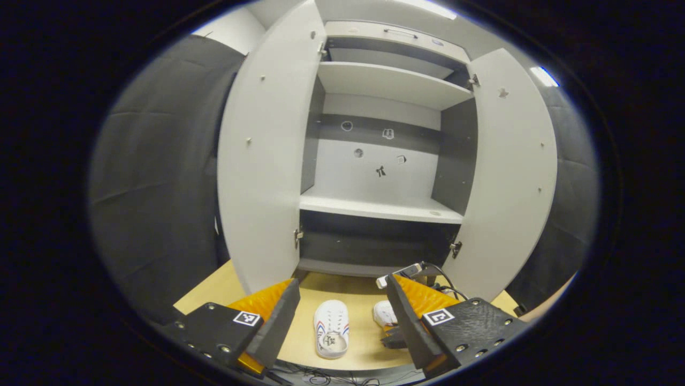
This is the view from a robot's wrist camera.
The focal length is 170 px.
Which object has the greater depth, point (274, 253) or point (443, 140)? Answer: Of the pair point (274, 253) and point (443, 140), the one farther out is point (443, 140).
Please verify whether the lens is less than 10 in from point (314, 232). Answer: Nope.
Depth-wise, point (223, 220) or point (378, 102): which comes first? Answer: The nearer to the camera, of point (223, 220) and point (378, 102), is point (223, 220).
